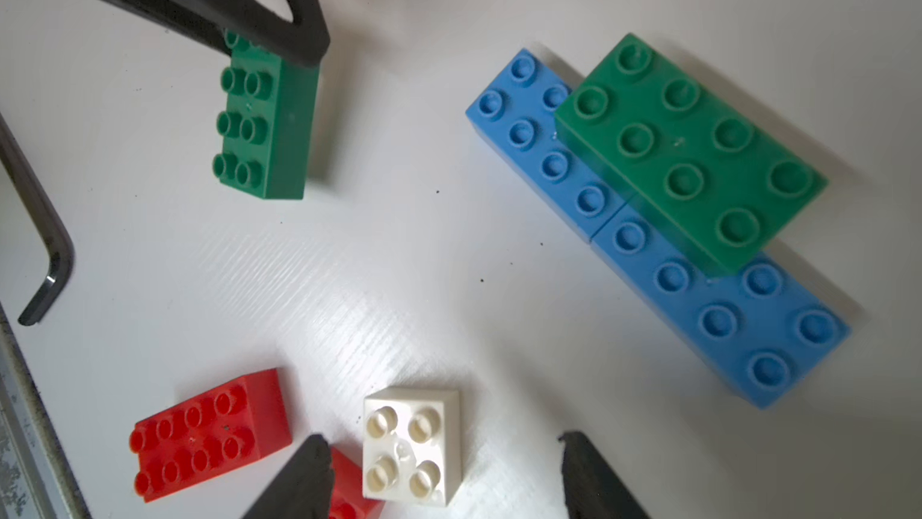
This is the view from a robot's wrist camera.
pre-approach fingertip alignment for the green lego brick at 696,168 ... right by 72 mm and up by 53 mm
pre-approach fingertip alignment for the blue brick at 511,112 ... right by 28 mm and up by 59 mm
the white square brick at 411,444 ahead of fingertips along the gripper's axis ... 34 mm
